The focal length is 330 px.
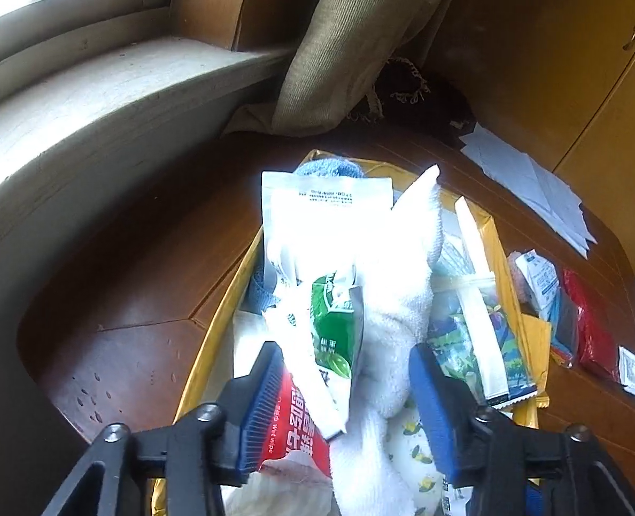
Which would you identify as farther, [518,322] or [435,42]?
[435,42]

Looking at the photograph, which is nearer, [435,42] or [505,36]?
[505,36]

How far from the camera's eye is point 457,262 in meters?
0.208

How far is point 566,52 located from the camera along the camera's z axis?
428mm

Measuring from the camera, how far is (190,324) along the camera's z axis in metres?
0.188

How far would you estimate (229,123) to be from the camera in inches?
12.85

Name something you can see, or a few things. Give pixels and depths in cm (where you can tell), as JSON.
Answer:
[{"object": "yellow tray", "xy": [201, 355], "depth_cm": 14.0}, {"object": "green packet", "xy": [332, 328], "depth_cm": 12.7}, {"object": "window sill", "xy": [57, 109]}, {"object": "rolled white towel", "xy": [404, 280], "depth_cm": 15.0}, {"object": "tan cushion", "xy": [351, 2], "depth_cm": 22.3}, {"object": "red wet-wipe pack", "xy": [292, 424], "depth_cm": 13.0}]

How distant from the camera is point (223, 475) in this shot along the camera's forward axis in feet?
0.207

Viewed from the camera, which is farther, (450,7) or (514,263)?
(450,7)

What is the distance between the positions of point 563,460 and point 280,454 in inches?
4.13

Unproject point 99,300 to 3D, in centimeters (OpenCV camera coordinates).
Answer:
(-14.2, 2.6, 17.7)

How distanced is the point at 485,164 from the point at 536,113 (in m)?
0.259

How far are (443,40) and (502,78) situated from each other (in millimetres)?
151

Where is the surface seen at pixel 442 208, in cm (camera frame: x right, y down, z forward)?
(11.8, -4.8, 29.2)

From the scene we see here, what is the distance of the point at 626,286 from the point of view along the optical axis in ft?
1.427

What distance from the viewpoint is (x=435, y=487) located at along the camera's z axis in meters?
0.127

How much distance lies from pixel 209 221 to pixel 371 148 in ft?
0.769

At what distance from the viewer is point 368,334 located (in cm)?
14.8
